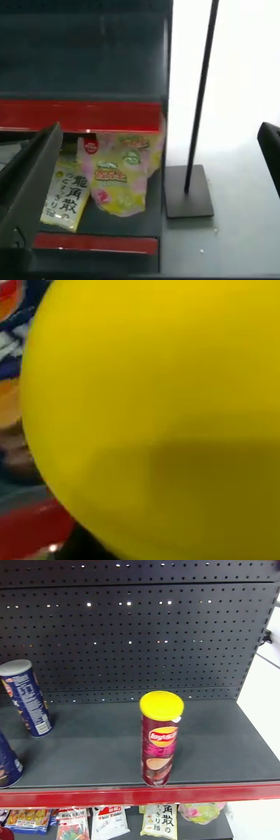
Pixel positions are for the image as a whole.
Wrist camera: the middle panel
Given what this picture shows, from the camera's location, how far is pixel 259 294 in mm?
65

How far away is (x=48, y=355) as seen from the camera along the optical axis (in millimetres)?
67

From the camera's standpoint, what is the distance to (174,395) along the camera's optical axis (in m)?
0.06

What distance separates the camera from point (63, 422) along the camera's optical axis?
0.06 metres

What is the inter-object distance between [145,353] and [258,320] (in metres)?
0.01

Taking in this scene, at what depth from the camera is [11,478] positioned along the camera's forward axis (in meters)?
0.34

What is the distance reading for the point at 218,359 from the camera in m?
0.06

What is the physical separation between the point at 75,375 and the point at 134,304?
0.01 meters

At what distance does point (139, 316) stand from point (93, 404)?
1.4cm

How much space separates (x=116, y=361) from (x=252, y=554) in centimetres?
2.9

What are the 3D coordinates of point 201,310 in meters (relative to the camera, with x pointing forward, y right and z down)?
(0.065, 0.008, -0.014)

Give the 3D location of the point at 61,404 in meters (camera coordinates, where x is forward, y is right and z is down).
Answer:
(0.063, -0.009, -0.002)

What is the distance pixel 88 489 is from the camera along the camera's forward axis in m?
0.06

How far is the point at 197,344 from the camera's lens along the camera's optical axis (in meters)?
0.06
